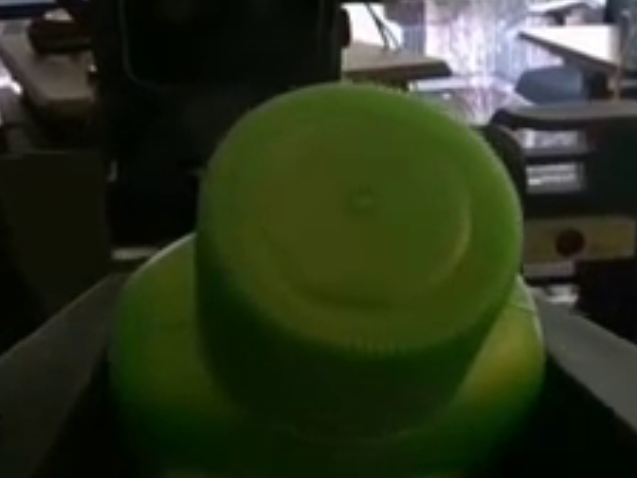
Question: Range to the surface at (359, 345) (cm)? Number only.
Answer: 6.2

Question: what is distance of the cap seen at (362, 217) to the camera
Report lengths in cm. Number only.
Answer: 6.3

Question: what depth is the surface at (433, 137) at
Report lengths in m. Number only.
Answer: 0.064

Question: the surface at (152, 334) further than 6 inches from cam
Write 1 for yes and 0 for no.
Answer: 0

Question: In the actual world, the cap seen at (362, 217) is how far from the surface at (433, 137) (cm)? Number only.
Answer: 0.7

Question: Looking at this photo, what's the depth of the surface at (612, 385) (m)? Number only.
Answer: 0.079

